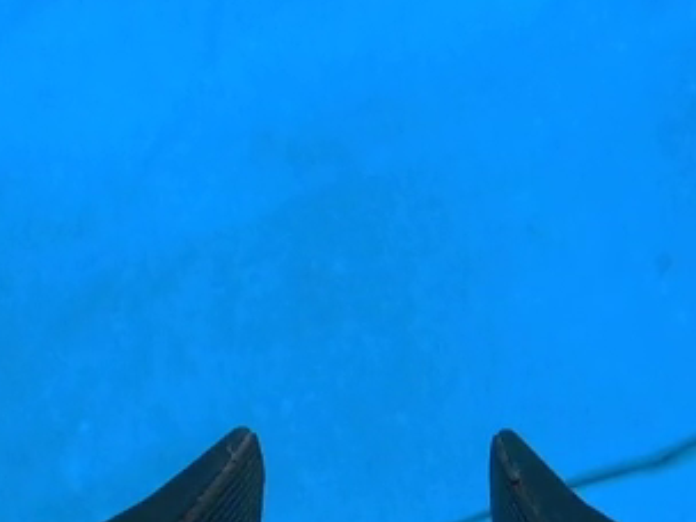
1. Say the depth of pixel column 204, row 56. No need to be exact.
10in
2. How far back from the lens is pixel column 285, row 390? No need to be exact.
10in
3. Between pixel column 681, row 415 and pixel column 42, row 72, which is further from where the shot was taken?
Pixel column 681, row 415
4. Let me check the distance from pixel column 285, row 390 to pixel column 42, row 491. No need to be exact.
3in
5. What distance is pixel column 108, row 445 from the camera at? No need to be exact.
10in
